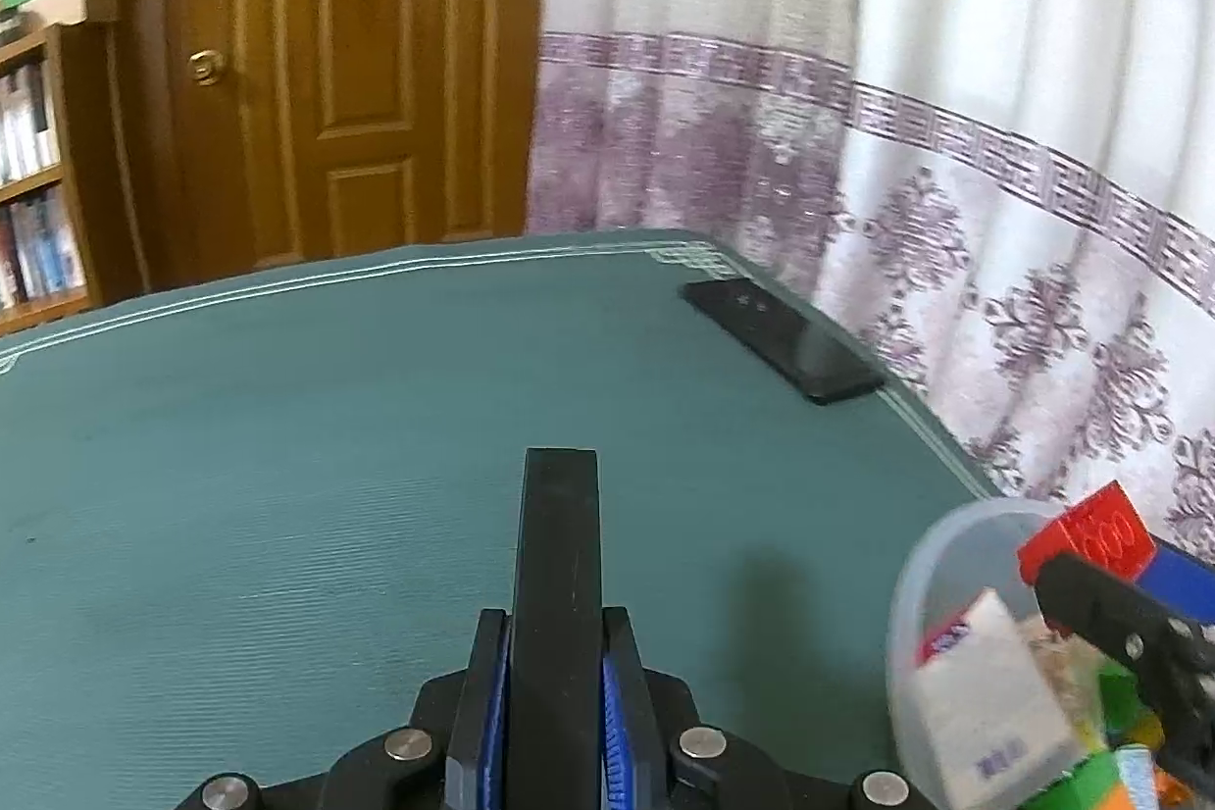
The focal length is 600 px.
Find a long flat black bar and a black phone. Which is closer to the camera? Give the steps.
Long flat black bar: pixel (557, 604), depth ≈ 11.1 cm
Black phone: pixel (783, 339), depth ≈ 40.5 cm
Comparison: 11.1 < 40.5
Closer to the camera: long flat black bar
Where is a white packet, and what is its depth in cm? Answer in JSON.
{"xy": [988, 722], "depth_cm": 14.5}
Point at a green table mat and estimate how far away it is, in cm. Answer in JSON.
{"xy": [214, 506], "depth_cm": 26.4}
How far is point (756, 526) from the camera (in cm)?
27.5
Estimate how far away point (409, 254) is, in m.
0.490
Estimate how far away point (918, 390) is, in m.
0.490
